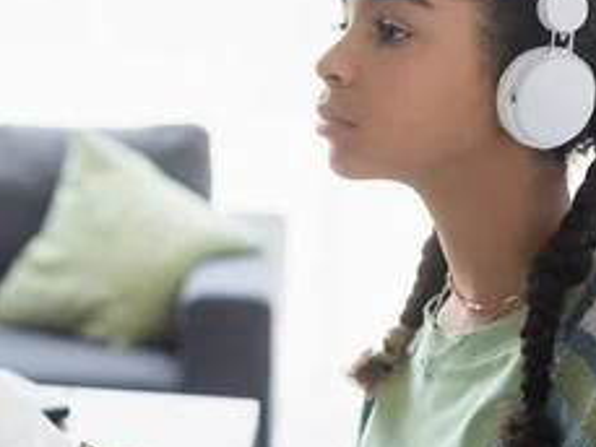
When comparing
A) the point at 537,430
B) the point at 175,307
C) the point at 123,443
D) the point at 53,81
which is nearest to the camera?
the point at 537,430

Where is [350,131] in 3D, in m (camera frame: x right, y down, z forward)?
(0.04, -0.07, 1.26)

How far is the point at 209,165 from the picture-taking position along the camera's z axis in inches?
142

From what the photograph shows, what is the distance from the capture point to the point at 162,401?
1.92m

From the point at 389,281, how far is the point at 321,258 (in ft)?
0.57

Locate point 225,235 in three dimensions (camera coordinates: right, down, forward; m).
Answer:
(-0.14, 0.02, 3.32)

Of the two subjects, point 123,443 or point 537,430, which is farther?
point 123,443

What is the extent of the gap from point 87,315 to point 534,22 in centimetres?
213

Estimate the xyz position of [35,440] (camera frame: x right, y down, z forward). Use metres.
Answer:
(-0.20, 0.17, 1.28)

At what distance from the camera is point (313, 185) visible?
13.3 ft

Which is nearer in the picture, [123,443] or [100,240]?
[123,443]

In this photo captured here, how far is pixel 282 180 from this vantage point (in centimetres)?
404

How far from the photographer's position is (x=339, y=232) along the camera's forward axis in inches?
159

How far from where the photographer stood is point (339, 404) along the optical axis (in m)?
4.17

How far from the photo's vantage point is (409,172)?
128 centimetres

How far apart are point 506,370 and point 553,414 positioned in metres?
0.11

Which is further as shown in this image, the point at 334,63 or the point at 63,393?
the point at 63,393

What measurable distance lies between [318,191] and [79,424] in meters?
2.27

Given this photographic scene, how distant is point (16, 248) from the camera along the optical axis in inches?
137

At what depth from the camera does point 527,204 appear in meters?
1.30

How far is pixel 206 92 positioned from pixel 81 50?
1.03ft

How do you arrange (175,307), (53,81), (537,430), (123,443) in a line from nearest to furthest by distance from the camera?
1. (537,430)
2. (123,443)
3. (175,307)
4. (53,81)

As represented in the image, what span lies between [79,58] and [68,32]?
0.22 feet
